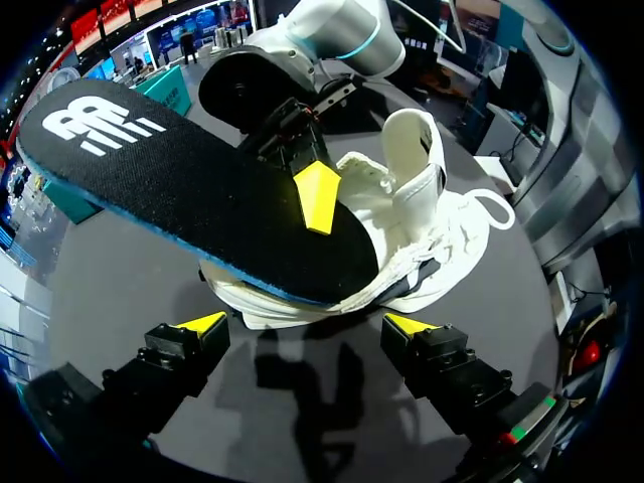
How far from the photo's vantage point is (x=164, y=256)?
0.224 meters

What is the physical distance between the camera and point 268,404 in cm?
14.9

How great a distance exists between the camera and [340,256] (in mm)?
128

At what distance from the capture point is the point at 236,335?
182mm

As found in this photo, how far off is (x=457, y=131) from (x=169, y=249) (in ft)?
8.876

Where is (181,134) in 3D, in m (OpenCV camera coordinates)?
(-0.064, -0.051, 0.079)

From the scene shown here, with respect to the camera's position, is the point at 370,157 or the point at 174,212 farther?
the point at 370,157

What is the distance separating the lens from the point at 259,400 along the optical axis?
0.494 ft

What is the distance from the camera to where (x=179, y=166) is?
74mm

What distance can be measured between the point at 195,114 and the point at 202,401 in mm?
592

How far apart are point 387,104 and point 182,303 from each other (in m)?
0.549

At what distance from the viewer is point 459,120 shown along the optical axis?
1.920 m

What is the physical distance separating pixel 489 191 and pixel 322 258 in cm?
35.4

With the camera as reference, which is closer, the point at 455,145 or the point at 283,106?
the point at 283,106

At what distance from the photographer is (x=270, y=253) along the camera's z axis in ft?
0.315

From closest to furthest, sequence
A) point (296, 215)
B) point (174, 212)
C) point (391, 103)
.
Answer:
point (174, 212) < point (296, 215) < point (391, 103)

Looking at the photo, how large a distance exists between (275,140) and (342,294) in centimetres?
12.5

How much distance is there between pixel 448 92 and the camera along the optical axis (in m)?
2.342

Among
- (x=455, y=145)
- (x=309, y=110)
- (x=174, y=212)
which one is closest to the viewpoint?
(x=174, y=212)

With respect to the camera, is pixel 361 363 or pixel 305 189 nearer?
pixel 305 189

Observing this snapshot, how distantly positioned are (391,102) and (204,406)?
0.647m

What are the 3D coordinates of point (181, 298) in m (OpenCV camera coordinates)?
(-0.148, 0.066, 0.199)

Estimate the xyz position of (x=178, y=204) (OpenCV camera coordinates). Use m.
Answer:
(-0.053, -0.013, 0.070)
